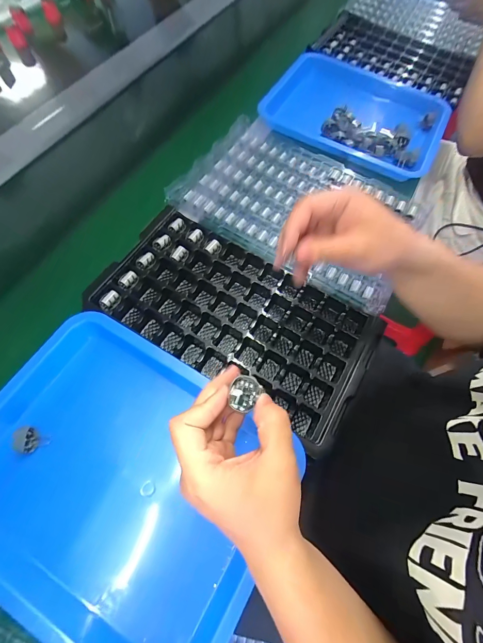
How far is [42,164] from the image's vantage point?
66.00 inches

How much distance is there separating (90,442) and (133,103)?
6.070 feet

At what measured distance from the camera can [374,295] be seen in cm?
41.2

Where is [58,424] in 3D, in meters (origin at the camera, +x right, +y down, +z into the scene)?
(-0.246, 0.138, 0.400)

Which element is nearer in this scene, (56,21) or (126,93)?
(56,21)

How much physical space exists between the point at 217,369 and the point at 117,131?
189.4 cm

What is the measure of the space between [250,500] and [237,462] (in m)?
0.026

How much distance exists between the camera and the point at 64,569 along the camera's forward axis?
369mm

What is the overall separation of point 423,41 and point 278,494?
1043 mm

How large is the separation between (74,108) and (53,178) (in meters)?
0.437

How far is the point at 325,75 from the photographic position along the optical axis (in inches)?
25.13

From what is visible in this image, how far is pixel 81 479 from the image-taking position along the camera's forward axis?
0.411 meters

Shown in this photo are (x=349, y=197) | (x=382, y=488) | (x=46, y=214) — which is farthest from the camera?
(x=46, y=214)

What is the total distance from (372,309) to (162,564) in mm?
473

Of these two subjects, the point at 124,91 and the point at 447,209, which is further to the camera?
the point at 124,91

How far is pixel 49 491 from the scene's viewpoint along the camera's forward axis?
0.379m

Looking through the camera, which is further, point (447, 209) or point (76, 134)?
point (76, 134)

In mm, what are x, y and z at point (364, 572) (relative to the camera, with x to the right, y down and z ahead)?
(115, 237, 280)

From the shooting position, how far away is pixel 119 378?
43.4 cm

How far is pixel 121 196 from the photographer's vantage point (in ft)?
6.821

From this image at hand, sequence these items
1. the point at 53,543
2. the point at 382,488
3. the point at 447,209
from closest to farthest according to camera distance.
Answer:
the point at 382,488 < the point at 53,543 < the point at 447,209

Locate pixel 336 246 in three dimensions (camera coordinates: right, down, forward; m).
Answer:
(0.086, -0.068, 0.270)

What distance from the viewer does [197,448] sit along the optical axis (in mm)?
207
